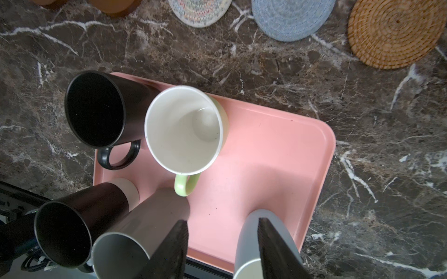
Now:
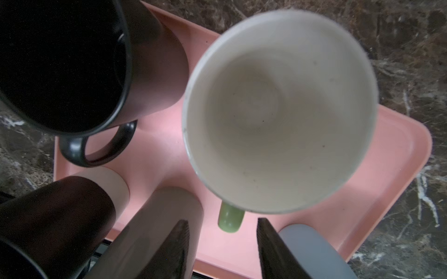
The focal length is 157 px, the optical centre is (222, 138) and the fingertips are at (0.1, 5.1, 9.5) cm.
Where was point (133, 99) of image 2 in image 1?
[131, 128]
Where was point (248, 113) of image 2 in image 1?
[204, 130]
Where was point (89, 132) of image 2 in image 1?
[109, 145]
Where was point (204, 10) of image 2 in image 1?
[174, 74]
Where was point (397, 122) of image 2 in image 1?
[310, 122]
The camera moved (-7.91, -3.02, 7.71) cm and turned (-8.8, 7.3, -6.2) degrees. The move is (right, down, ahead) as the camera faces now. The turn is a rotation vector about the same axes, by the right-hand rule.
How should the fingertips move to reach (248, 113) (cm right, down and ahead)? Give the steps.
In image 1: (204, 130)
Lens distortion: small
With the camera's turn undone = (204, 130) rotated by (8.8, -7.3, 6.2) degrees = (185, 102)
Parallax in x = 185 - 248 = -63 px
Pixels from centre = 185 - 222 = -37 px
Depth = (focal length * move right - pixels from centre * move ahead) / parallax = (157 * (-7.91) - (-37) * 7.71) / (-63) = (-1241.87 - (-285.27)) / (-63) = -956.6 / (-63) = 15.2 cm
Right of the camera = (x - centre x) * depth / focal length = (248 - 222) * 15.2 / 157 = 2.5 cm
Down from the camera = (y - centre y) * depth / focal length = (113 - 138) * 15.2 / 157 = -2.4 cm
From the fingertips = (right, down, depth) - fingertips = (2.5, -2.4, 15.2) - (0.1, 5.1, 9.5) = (2.4, -7.5, 5.7) cm
Would closing now pinch that exact spot? no
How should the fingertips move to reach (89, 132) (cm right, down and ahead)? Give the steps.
In image 1: (109, 145)
Lens distortion: small
With the camera's turn undone = (109, 145) rotated by (8.8, -7.3, 6.2) degrees = (75, 105)
Parallax in y = 105 - 132 = -27 px
Pixels from centre = 105 - 138 = -33 px
Depth = (focal length * move down - pixels from centre * move ahead) / parallax = (157 * (-3.02) - (-33) * 7.71) / (-27) = (-474.14 - (-254.43)) / (-27) = -219.71 / (-27) = 8.1 cm
Right of the camera = (x - centre x) * depth / focal length = (89 - 222) * 8.1 / 157 = -6.9 cm
Down from the camera = (y - centre y) * depth / focal length = (132 - 138) * 8.1 / 157 = -0.3 cm
From the fingertips = (right, down, depth) - fingertips = (-6.9, -0.3, 8.1) - (0.1, 5.1, 9.5) = (-7.0, -5.4, -1.4) cm
Would closing now pinch that exact spot? no
